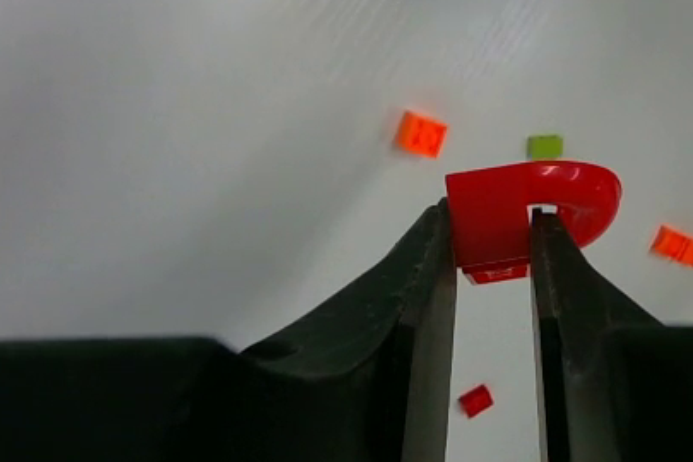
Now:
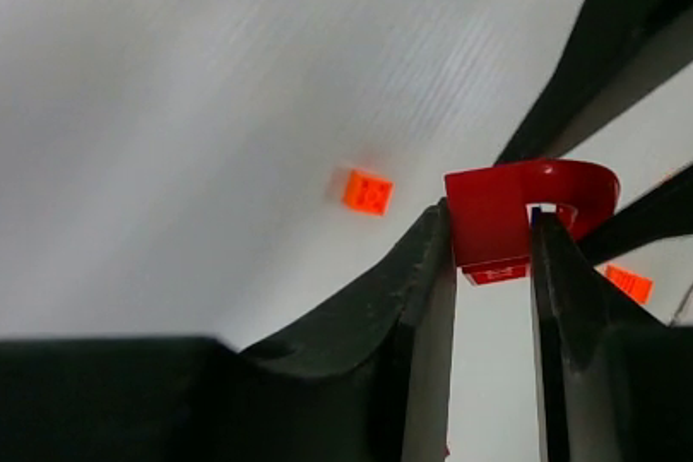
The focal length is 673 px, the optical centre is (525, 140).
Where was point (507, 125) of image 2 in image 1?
[565, 75]
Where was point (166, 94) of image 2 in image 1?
[226, 24]
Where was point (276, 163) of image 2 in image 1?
[332, 100]
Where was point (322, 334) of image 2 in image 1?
on the gripper
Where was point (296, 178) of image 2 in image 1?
[351, 117]
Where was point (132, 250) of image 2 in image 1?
[190, 179]
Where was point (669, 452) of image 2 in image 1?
on the gripper
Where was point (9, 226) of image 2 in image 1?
[75, 147]
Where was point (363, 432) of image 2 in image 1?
on the gripper
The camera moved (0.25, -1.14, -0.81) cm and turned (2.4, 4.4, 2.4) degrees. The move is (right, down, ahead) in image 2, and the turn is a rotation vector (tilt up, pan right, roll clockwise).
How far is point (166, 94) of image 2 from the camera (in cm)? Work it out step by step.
Same point in image 1: (226, 24)
Lens distortion: small
Corrected for the turn = (226, 24) rotated by (-2.4, -4.4, -2.4) degrees = (160, 63)
Shift in y = 63 - 94 = -31 px
Pixels from centre = 63 - 140 = -77 px
Depth = (focal length * move down - pixels from centre * move ahead) / shift = (673 * (-1.14) - (-77) * (-0.81)) / (-31) = (-767.22 - 62.37) / (-31) = -829.59 / (-31) = 26.8 cm
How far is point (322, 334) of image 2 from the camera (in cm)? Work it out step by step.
Same point in image 1: it moves with the camera, so can't triangulate
Estimated depth ≈ 7.8 cm
